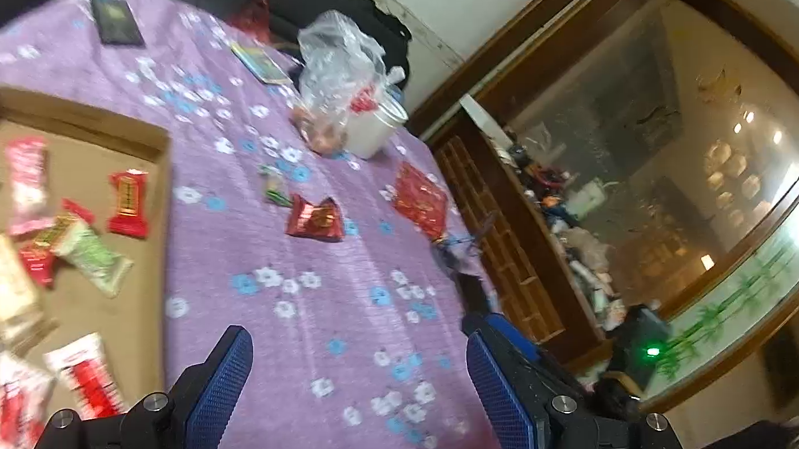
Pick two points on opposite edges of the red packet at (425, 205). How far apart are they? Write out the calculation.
Physical size ≈ 11.8 cm
Edge pixels: (396, 180), (445, 222)
Size in the image = sqrt((445 - 396)^2 + (222 - 180)^2) = 65 px
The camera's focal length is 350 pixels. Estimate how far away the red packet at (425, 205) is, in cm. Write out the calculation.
Depth = focal length * physical size / size in the image = 350 * 11.8 / 65 = 63.5 cm
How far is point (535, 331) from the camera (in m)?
1.046
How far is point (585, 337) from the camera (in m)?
0.907
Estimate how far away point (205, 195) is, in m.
0.331
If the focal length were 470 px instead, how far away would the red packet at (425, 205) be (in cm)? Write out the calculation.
Depth = focal length * physical size / size in the image = 470 * 11.8 / 65 = 85.3 cm
